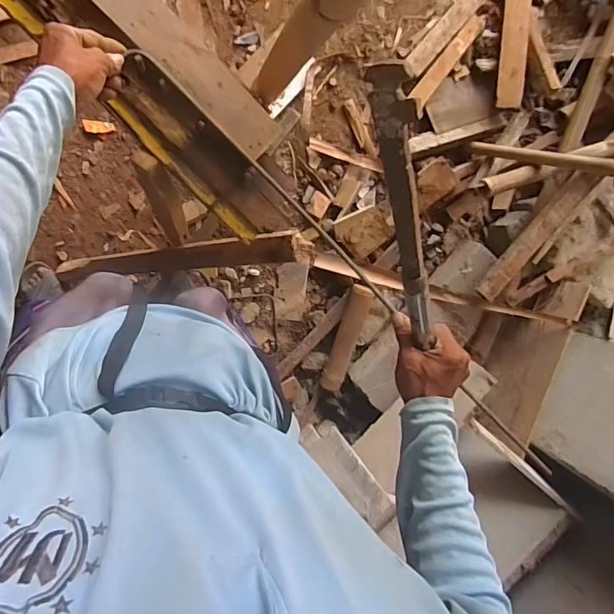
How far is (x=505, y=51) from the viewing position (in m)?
1.411

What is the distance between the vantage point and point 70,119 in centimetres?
41.9

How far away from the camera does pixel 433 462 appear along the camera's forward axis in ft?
1.757

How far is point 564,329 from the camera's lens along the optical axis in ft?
4.508

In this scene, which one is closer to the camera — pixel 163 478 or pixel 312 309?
pixel 163 478

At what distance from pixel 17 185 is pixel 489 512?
1309mm

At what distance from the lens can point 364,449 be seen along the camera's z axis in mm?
1422

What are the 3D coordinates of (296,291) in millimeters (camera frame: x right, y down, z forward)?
(-42, -55, 1473)

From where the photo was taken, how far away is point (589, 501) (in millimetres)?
1084

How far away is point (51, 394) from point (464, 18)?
152.8cm

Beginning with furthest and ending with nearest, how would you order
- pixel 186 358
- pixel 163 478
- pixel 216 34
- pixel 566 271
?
1. pixel 566 271
2. pixel 216 34
3. pixel 186 358
4. pixel 163 478

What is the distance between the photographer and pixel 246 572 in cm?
23.3

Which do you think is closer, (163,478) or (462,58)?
(163,478)

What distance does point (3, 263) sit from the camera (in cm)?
32.5

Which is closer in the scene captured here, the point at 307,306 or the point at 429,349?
the point at 429,349

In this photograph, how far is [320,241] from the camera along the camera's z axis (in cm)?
143.0

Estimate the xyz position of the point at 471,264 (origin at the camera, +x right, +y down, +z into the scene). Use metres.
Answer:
(0.486, -0.135, 1.452)

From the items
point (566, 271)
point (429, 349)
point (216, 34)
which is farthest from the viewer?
point (566, 271)

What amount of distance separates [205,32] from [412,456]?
1264 millimetres

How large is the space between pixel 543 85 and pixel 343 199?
0.693 m

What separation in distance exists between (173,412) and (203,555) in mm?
196

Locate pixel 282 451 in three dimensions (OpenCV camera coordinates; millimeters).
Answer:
(-24, 124, 409)
